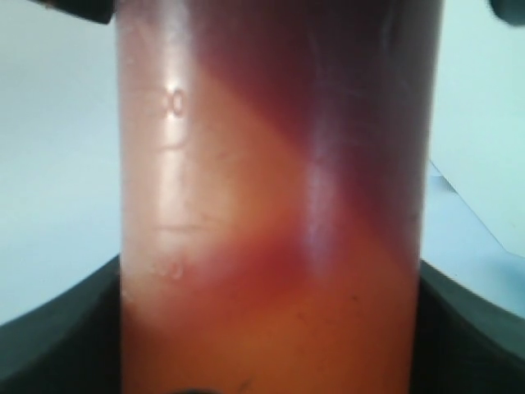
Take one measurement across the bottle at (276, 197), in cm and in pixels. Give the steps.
True span ~ 6.5 cm
Edges: (122, 197), (422, 197)
Span in the image = 422 - 122 = 300 px
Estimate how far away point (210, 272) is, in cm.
7.7
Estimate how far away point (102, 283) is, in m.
0.094
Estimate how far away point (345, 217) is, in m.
0.077
